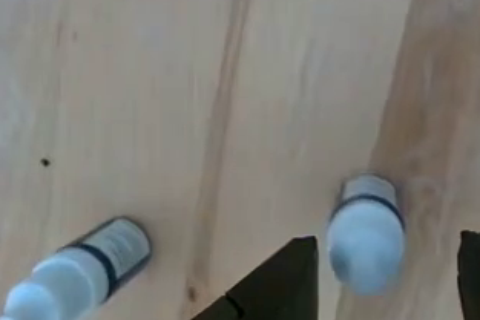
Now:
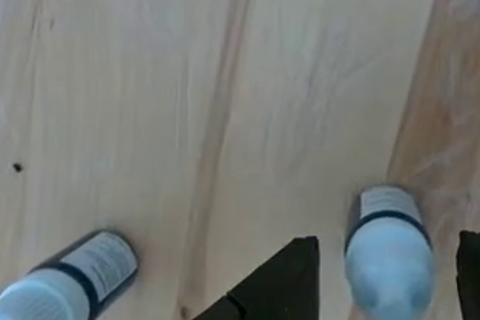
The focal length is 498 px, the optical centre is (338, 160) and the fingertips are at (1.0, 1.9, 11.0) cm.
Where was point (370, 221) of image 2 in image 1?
[351, 202]
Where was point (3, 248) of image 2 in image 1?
[31, 236]
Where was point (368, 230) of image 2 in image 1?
[349, 210]
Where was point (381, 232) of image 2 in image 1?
[359, 212]
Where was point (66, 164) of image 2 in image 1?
[87, 159]
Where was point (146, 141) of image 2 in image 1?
[158, 137]
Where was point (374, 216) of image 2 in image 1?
[355, 199]
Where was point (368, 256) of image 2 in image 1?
[347, 232]
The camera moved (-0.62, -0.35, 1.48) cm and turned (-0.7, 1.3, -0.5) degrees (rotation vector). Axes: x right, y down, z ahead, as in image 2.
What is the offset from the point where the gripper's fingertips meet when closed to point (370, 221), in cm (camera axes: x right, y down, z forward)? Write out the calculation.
In image 1: (351, 202)
Lens distortion: small
With the camera's turn undone = (351, 202) rotated by (0.7, -1.3, 0.5) degrees = (339, 196)
Shift in x = 339 - 370 = -31 px
Pixels from centre = 339 - 338 = 1 px
Depth = (focal length * move right - pixels from centre * move ahead) / shift = (498 * (-0.62) - 1 * 1.48) / (-31) = (-308.76 - 1.48) / (-31) = -310.24 / (-31) = 10.0 cm
Right of the camera = (x - centre x) * depth / focal length = (370 - 338) * 10.0 / 498 = 0.6 cm
Down from the camera = (y - centre y) * depth / focal length = (221 - 160) * 10.0 / 498 = 1.2 cm
From the fingertips = (right, down, depth) - fingertips = (0.6, 1.2, 10.0) - (1.0, 1.9, 11.0) = (-0.4, -0.7, -1.0) cm
Between the fingers? yes
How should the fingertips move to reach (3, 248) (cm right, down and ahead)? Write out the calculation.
In image 1: (31, 236)
Lens distortion: small
With the camera's turn undone = (31, 236) rotated by (0.7, -1.3, 0.5) degrees = (15, 228)
Shift in y = 228 - 248 = -20 px
Pixels from centre = 228 - 160 = 68 px
Depth = (focal length * move down - pixels from centre * move ahead) / shift = (498 * (-0.35) - 68 * 1.48) / (-20) = (-174.3 - 100.64) / (-20) = -274.94 / (-20) = 13.7 cm
Right of the camera = (x - centre x) * depth / focal length = (3 - 338) * 13.7 / 498 = -9.2 cm
Down from the camera = (y - centre y) * depth / focal length = (248 - 160) * 13.7 / 498 = 2.4 cm
From the fingertips = (right, down, depth) - fingertips = (-9.2, 2.4, 13.7) - (1.0, 1.9, 11.0) = (-10.2, 0.5, 2.7) cm
Between the fingers? no
